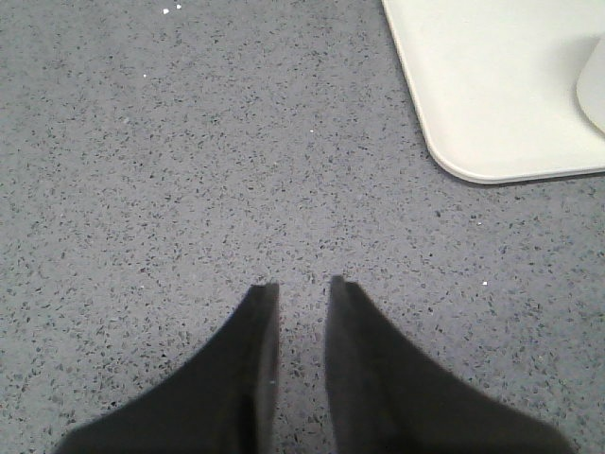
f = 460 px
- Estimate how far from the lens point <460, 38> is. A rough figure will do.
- 0.36 meters, roughly.
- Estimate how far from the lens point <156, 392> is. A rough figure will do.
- 0.07 meters, roughly.
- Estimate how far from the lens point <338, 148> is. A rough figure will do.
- 0.31 meters, roughly.
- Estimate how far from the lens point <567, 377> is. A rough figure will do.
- 0.23 meters, roughly.
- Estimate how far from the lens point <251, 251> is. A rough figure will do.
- 0.27 meters, roughly.
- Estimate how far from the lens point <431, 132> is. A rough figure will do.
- 0.29 meters, roughly.
